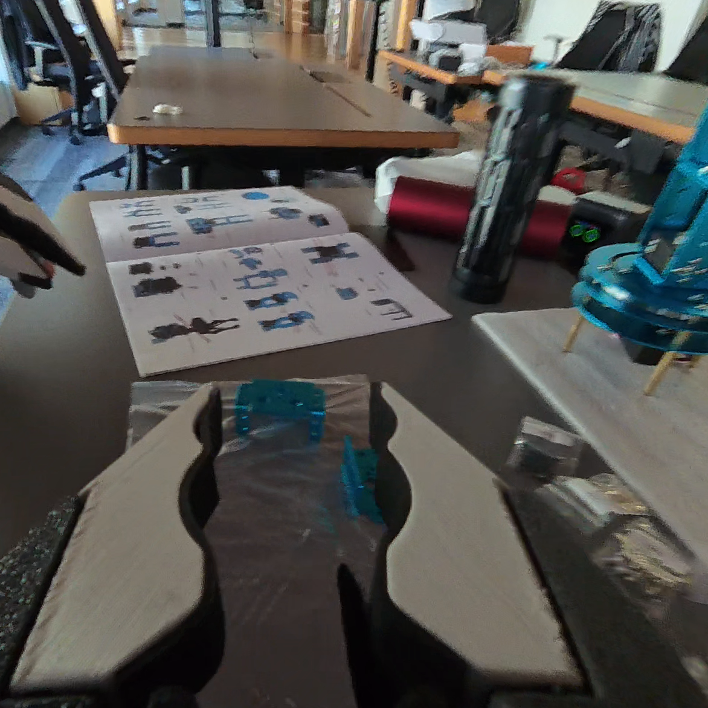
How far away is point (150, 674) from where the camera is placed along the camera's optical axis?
5.6cm

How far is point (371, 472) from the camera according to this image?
0.982ft

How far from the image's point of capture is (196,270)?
0.507m

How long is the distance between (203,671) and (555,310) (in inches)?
19.74

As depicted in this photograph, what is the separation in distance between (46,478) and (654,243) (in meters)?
0.452

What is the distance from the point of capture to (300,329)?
0.440 m

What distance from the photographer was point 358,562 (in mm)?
244

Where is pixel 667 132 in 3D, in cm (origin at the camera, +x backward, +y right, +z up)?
(-149.6, 80.4, 55.1)

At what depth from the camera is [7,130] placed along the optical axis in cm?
405.7

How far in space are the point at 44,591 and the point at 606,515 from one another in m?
0.293

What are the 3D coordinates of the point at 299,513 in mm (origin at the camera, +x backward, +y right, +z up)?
(-267, -32, -93)

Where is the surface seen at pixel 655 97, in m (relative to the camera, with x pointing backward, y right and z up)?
(-1.926, 0.985, 0.819)

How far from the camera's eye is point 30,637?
56mm

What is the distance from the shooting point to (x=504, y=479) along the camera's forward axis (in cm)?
31.0

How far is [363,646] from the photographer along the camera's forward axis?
205 mm
